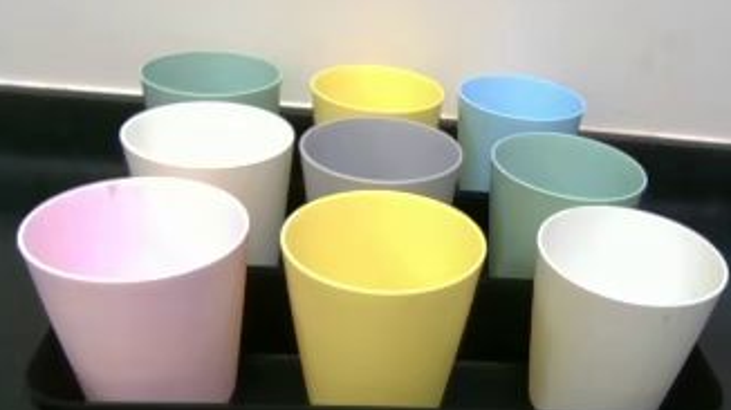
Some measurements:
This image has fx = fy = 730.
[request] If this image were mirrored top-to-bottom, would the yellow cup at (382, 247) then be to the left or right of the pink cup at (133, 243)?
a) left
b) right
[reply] b
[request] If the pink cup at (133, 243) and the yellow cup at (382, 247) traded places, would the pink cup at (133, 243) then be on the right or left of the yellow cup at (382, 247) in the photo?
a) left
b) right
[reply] b
